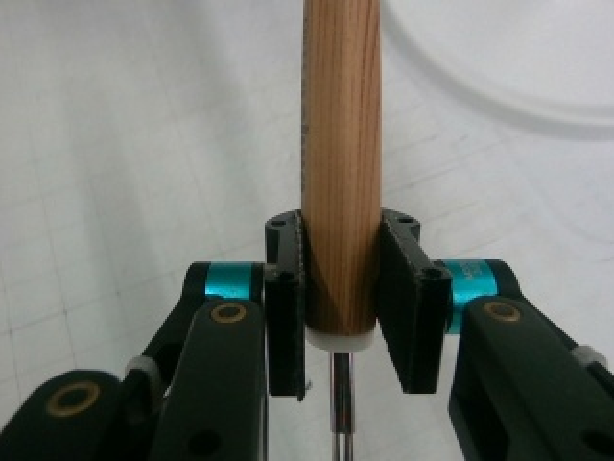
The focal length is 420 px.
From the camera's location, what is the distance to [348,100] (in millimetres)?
83

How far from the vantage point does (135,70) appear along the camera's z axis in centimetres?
22.1

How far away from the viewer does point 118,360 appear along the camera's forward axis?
16.9 cm

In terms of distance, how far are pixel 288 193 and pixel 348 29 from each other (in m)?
0.119

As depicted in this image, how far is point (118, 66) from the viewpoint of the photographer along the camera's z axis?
22.2cm

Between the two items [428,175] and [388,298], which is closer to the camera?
[388,298]

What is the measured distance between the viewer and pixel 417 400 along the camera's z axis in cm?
16.7

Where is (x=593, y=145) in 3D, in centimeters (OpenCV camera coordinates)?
(14.3, -4.3, 21.1)

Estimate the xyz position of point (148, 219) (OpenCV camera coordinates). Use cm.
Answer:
(-7.3, -0.5, 19.1)

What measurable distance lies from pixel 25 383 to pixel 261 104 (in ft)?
0.538

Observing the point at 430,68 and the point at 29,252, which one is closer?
the point at 29,252

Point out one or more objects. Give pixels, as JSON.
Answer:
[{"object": "wire whisk", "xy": [340, 164]}]

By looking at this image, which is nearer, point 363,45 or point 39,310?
point 363,45

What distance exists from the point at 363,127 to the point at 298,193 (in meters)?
0.115

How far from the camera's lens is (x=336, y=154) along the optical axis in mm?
83

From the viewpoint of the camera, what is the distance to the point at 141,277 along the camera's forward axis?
0.181 meters

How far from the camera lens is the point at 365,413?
16.5 centimetres

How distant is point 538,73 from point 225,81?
0.527ft
